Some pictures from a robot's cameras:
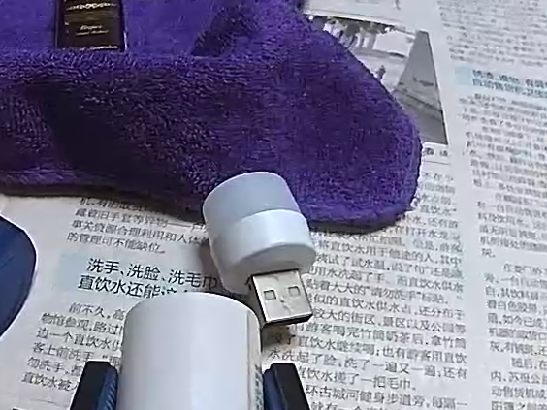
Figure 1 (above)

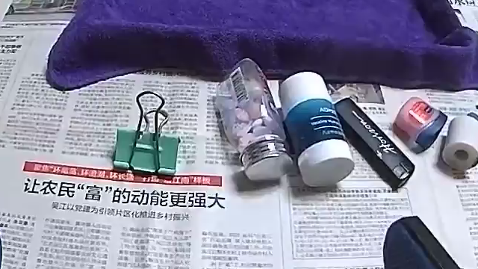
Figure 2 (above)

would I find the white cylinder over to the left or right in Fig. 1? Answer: left
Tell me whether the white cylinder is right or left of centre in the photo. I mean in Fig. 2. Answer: right
